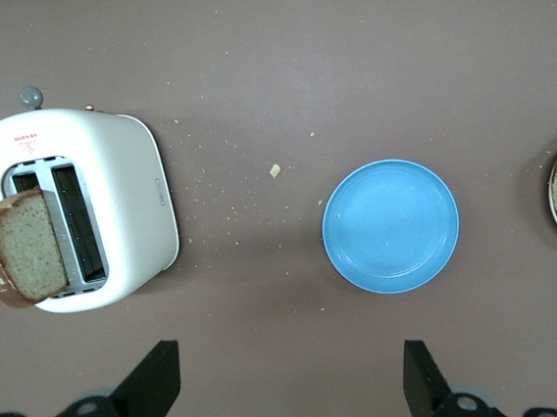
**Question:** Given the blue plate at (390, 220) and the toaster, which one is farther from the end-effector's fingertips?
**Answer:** the blue plate

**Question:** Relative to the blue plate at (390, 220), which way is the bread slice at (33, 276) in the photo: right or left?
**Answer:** left

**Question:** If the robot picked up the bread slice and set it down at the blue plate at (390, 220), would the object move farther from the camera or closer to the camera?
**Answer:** farther

